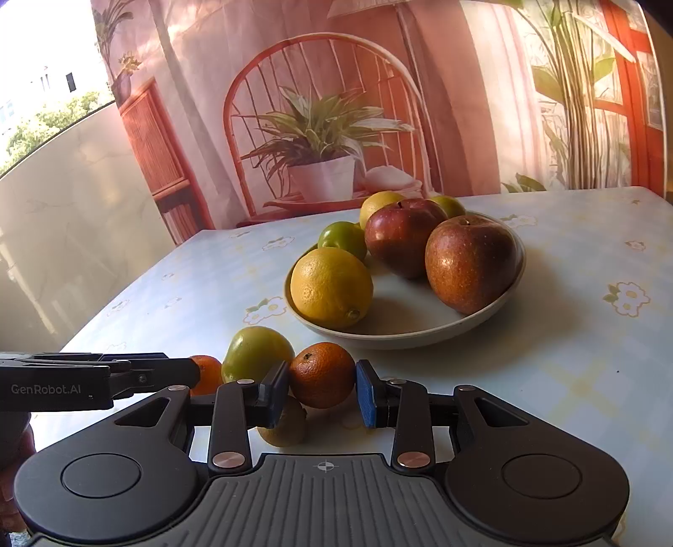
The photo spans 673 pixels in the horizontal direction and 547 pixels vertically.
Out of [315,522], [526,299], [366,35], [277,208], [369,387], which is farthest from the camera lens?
[277,208]

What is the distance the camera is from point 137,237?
0.93 m

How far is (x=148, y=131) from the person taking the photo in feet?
2.06

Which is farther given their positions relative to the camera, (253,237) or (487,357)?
(253,237)

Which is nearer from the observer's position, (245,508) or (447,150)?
(245,508)

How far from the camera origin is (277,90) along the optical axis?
49.5 centimetres

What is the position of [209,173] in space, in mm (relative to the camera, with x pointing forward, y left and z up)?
(661, 261, 277)

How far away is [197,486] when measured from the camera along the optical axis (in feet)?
0.16

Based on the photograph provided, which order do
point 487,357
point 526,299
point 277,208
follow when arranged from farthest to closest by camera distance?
point 277,208, point 526,299, point 487,357

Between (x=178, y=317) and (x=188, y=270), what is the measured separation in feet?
0.47

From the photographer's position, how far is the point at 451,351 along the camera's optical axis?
17.8 cm

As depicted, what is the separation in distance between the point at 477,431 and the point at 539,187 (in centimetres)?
56.0

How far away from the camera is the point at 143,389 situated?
144mm

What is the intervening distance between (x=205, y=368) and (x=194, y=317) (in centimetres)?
13.9

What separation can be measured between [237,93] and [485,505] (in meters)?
0.68

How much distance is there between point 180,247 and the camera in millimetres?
608

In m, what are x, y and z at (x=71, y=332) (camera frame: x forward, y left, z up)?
(0.854, 0.894, -0.139)

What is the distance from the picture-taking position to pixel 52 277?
78.0 cm

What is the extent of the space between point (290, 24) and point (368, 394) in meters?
0.59

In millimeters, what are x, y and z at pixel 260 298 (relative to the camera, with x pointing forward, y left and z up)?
(309, 61, -5)

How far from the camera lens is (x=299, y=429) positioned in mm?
134

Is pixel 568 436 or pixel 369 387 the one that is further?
pixel 369 387

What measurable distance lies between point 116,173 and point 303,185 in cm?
70.0
